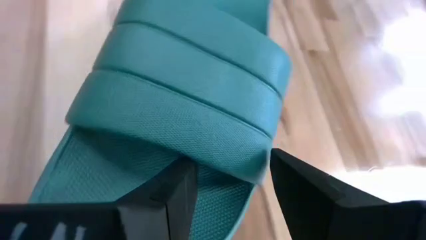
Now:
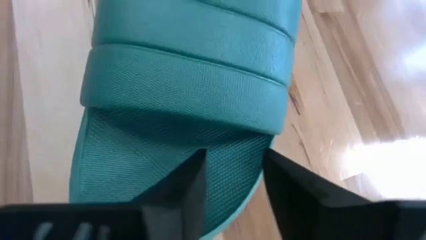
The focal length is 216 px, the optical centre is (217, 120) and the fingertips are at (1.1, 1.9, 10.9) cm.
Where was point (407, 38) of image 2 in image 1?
[380, 81]
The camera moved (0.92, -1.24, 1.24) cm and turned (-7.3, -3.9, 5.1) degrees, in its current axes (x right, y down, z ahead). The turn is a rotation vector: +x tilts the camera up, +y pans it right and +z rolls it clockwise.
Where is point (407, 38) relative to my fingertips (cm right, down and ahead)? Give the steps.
Match in image 1: (380, 81)
Lens distortion: small
With the camera's turn undone = (380, 81) rotated by (7.3, 3.9, -5.1) degrees = (405, 32)
Parallax in y = 32 - 38 = -6 px, too small to triangulate
Depth ≈ 23.0 cm
Right of the camera ≈ 20.5 cm
Down from the camera ≈ -8.8 cm
Offset = (right, down, depth) - fingertips = (20.5, -8.8, 23.0) - (1.1, 1.9, 10.9) = (19.4, -10.7, 12.1) cm
Would the fingertips close on that exact spot? no
